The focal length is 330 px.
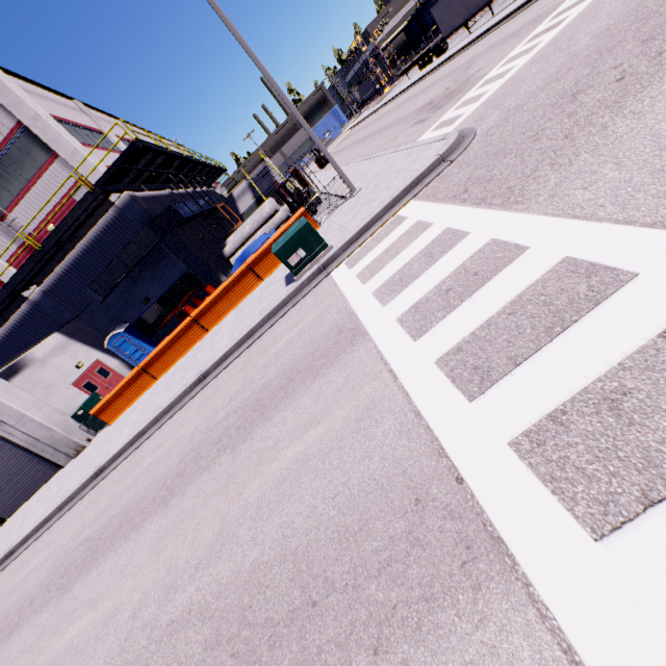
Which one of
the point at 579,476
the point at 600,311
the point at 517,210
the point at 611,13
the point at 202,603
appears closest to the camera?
the point at 579,476

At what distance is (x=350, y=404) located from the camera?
15.0 ft

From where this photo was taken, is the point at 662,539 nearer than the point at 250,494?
Yes

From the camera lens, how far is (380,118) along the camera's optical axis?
107ft

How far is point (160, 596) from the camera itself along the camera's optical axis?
4512 millimetres

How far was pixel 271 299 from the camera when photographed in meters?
10.8

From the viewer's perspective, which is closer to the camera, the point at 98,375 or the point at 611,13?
the point at 611,13

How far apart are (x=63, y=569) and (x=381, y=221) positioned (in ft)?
37.4

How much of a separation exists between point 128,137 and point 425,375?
35.0 metres

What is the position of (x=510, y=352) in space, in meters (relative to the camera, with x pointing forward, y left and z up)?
(3.35, -1.79, -0.19)

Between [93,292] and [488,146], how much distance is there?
21.4 metres

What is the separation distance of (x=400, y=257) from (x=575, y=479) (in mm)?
5170

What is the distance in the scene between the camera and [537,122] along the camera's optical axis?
6.71m

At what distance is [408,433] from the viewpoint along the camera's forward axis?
3.53 m

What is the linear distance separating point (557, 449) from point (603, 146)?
4.61 m

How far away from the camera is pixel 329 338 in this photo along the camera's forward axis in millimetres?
6430

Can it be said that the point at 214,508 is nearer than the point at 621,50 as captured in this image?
Yes

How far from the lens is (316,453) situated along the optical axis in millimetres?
4336

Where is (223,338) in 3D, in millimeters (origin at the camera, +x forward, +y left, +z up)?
(11586, 3820, -199)

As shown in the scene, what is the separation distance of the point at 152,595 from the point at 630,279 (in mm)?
6864

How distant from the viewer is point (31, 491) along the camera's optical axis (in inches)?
655

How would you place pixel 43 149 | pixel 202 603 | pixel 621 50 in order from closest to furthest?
pixel 202 603 → pixel 621 50 → pixel 43 149

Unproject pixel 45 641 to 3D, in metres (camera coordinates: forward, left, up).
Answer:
(5.89, 5.09, -5.45)
